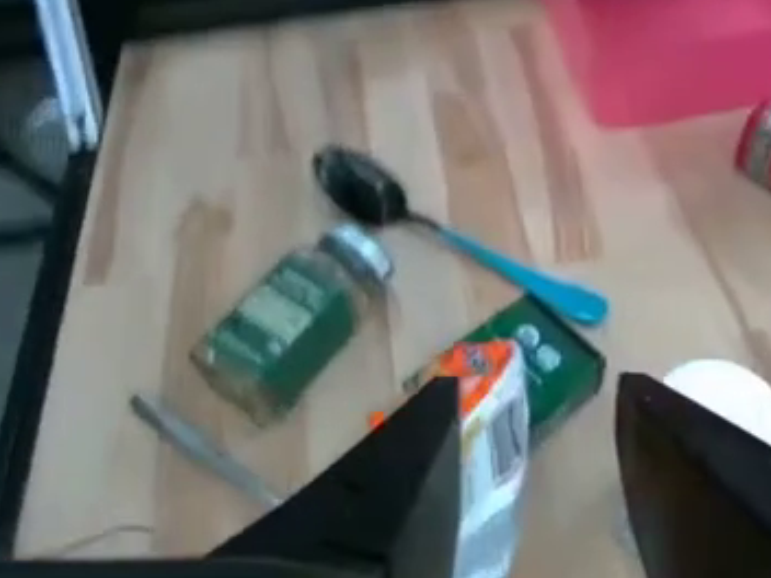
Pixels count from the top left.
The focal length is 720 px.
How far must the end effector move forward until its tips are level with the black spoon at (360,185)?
32.4 centimeters.

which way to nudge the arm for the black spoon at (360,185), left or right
Left.

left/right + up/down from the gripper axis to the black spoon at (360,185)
Left: 8.6 centimeters / down: 3.3 centimeters.

